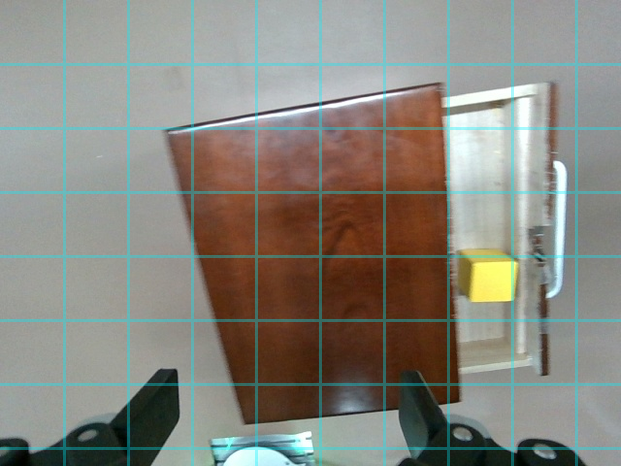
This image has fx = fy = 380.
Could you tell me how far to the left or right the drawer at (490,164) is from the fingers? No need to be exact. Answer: The lateral shift required before the jaws line up with the drawer at (490,164) is 22 cm to the right.
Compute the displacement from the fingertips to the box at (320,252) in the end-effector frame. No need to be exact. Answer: Getting the fingertips onto the box at (320,252) requires moving 2 cm to the right, 3 cm up and 22 cm forward.
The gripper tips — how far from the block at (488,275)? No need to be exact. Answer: The block at (488,275) is located 33 cm from the end effector's fingertips.
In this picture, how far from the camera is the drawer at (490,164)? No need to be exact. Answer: In camera coordinates, the drawer at (490,164) has a depth of 43 cm.
